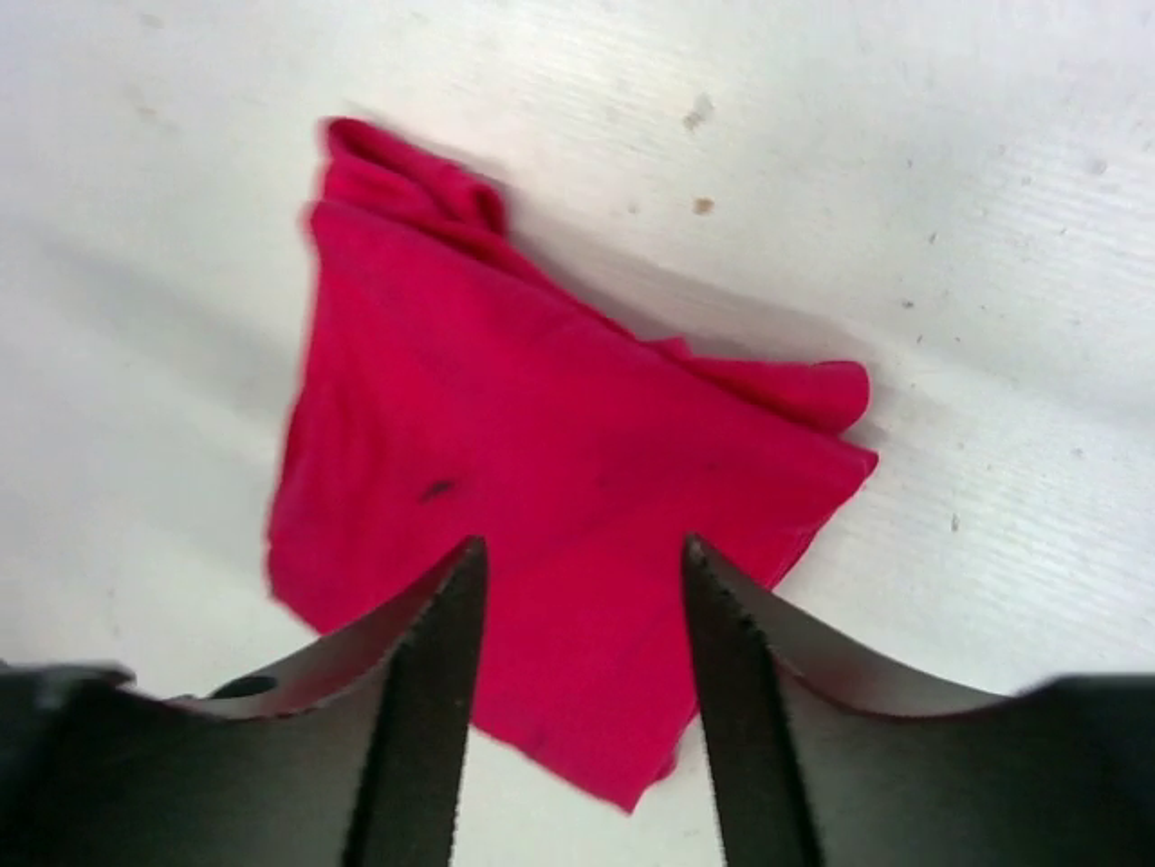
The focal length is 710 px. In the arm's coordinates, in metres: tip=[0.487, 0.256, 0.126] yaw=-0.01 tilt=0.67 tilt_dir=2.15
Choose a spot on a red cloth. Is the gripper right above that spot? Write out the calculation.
Red cloth: at (475, 401)
Going straight down, the gripper lands at: (691, 428)
Error right in the image ≈ -0.076 m
Error up in the image ≈ -0.001 m
Image right, in the arm's axes = (cos(yaw), sin(yaw)) = (cos(-0.01), sin(-0.01)) = (1.000, -0.010)
Image up, in the arm's axes = (-sin(yaw), cos(yaw)) = (0.010, 1.000)
Move = error right × image right + error up × image up = -0.076 × (1.000, -0.010) + (-0.001) × (0.010, 1.000) = (-0.076, 0.000) m
Target = tip + move = (0.487, 0.256) + (-0.076, 0.000) = (0.411, 0.256) m
Distance to move = √((-0.076)² + 0.000²) = 0.076 m
Lined up (within 0.02 m)? 0.076 ≥ 0.02, so no
